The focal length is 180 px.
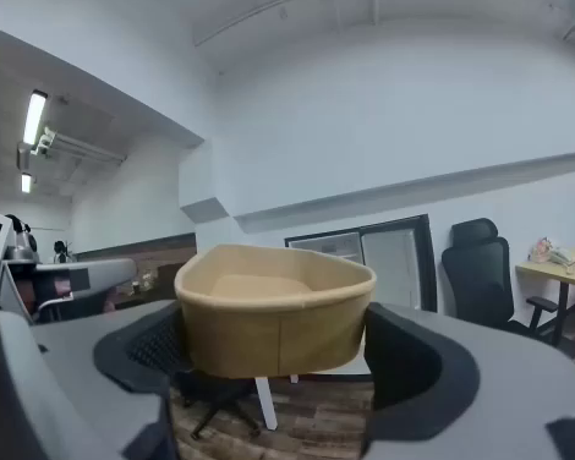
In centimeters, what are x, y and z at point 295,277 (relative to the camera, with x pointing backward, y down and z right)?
(-15.8, 4.1, 0.7)

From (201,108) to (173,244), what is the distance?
1.406 m

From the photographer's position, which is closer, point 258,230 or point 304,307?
point 304,307

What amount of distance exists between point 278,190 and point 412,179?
2.967 feet

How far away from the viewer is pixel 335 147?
117.7 centimetres

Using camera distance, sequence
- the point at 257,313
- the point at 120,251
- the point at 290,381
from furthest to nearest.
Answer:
1. the point at 120,251
2. the point at 290,381
3. the point at 257,313

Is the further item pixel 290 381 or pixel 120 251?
pixel 120 251

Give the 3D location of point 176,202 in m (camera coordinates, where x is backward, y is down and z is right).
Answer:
(-1.653, -0.267, -1.105)

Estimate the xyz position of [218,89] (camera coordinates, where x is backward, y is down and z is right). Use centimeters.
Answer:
(-151.5, -142.7, -69.7)

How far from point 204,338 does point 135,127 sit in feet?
10.445

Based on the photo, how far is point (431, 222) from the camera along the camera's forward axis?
1.114 metres

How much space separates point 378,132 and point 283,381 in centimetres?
205.6

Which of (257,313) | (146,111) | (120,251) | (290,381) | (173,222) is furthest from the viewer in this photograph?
(120,251)

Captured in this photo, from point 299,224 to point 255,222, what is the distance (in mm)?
375

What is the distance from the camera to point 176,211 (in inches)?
64.90

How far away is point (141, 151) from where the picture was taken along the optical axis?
76.71 inches

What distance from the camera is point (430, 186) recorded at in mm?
1116

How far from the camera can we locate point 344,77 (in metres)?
1.154

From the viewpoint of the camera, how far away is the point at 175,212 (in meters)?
1.653

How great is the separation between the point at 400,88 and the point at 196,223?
76.98 inches

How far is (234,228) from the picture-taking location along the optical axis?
1410 millimetres

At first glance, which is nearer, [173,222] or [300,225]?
[300,225]

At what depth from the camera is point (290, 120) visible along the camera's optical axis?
1277mm
